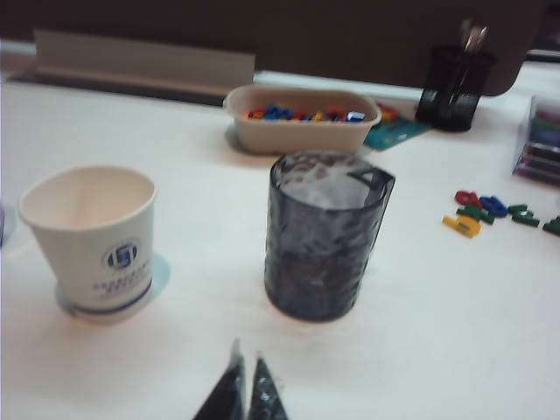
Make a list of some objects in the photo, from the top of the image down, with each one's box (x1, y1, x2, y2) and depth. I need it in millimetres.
- black mesh pen holder: [416, 46, 496, 131]; 555 mm
- beige plastic container: [223, 85, 382, 154]; 455 mm
- clear plastic box: [513, 97, 560, 186]; 469 mm
- blue plastic clip: [346, 111, 365, 122]; 501 mm
- red plastic clip: [292, 111, 309, 120]; 525 mm
- teal card: [364, 116, 430, 150]; 545 mm
- dark translucent cup: [264, 150, 395, 321]; 225 mm
- white paper cup: [19, 166, 156, 321]; 225 mm
- red plastic clip: [455, 190, 483, 209]; 427 mm
- blue plastic clip: [480, 196, 508, 218]; 414 mm
- green plastic clip: [464, 203, 495, 225]; 398 mm
- green plastic clip: [456, 207, 481, 221]; 398 mm
- green plastic clip: [512, 214, 540, 228]; 398 mm
- yellow plastic clip: [443, 215, 480, 238]; 378 mm

